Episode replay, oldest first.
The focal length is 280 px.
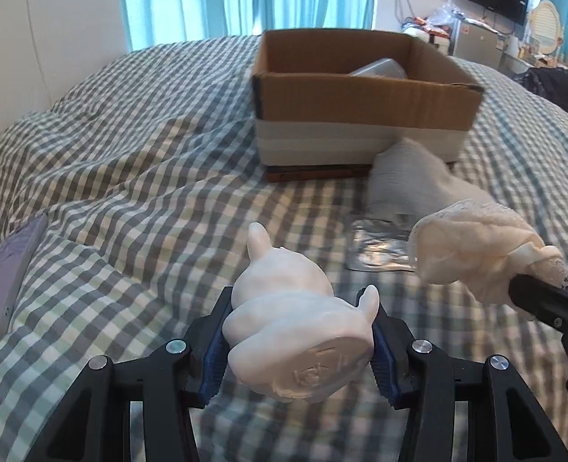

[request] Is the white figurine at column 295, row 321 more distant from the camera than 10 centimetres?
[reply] no
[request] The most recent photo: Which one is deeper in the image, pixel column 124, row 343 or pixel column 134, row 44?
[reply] pixel column 134, row 44
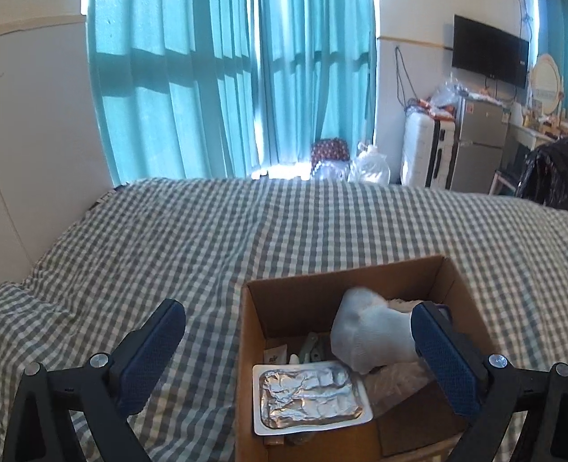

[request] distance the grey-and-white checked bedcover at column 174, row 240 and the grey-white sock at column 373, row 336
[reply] 38.2 centimetres
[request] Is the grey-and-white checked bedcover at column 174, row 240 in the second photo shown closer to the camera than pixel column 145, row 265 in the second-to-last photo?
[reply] no
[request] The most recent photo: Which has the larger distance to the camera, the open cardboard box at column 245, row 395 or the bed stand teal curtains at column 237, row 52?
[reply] the bed stand teal curtains
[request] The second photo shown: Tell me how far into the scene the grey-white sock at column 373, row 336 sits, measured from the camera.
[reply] 21.4 centimetres
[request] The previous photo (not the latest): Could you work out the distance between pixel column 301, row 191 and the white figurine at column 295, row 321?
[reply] 19.2 centimetres
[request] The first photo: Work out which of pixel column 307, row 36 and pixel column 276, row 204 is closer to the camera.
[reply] pixel column 276, row 204
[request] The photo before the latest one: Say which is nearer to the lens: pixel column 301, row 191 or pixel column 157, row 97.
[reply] pixel column 301, row 191
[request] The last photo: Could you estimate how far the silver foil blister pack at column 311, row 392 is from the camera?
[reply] 21.0 centimetres
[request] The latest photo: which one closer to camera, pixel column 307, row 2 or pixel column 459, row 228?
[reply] pixel column 459, row 228
